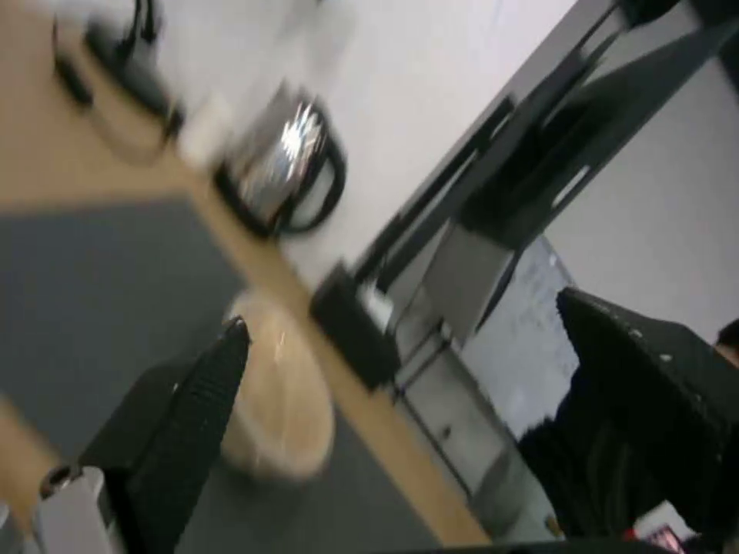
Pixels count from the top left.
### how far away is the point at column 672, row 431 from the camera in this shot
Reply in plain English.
Its depth is about 3.0 inches.

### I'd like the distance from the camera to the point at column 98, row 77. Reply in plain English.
It's 22.2 inches away.

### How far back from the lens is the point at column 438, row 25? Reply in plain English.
Roughly 30.9 inches from the viewpoint.

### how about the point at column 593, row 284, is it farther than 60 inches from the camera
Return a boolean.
true

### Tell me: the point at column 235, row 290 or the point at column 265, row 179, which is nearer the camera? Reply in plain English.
The point at column 235, row 290 is in front.

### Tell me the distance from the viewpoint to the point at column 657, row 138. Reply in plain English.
The depth is 108.0 inches.

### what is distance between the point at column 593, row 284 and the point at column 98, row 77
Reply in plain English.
About 123.5 inches, straight-line.

